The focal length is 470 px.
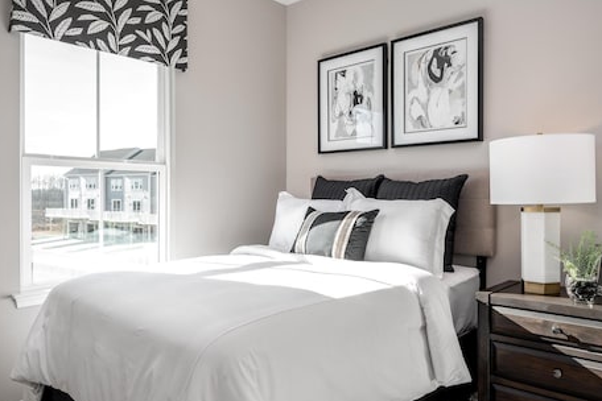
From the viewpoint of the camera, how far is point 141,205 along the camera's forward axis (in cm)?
315

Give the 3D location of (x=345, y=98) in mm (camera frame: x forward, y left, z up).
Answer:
(3486, -331, 758)

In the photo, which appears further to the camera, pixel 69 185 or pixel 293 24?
pixel 293 24

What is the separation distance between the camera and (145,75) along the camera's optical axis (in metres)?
3.16

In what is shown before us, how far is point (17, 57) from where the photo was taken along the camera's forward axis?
2.54m

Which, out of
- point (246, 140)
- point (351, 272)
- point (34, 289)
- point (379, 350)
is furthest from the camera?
point (246, 140)

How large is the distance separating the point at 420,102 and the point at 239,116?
1386mm

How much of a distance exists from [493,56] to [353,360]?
1989mm

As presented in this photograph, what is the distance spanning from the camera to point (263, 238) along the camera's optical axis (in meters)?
3.82

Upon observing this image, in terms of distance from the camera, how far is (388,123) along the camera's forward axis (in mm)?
3232

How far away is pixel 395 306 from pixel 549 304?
0.66m

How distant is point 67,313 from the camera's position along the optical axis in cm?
194

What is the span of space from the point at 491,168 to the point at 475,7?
1.14m

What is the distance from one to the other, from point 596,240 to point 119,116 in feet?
9.24

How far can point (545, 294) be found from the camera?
206cm

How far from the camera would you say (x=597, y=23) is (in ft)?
7.54

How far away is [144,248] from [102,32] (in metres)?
1.36

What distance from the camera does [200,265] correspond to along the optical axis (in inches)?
94.9

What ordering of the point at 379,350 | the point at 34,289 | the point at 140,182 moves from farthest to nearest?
the point at 140,182
the point at 34,289
the point at 379,350

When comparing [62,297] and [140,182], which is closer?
[62,297]

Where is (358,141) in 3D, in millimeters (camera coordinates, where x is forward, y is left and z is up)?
(3403, -419, 425)

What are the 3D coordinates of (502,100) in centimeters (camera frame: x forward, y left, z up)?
(266, -116, 57)
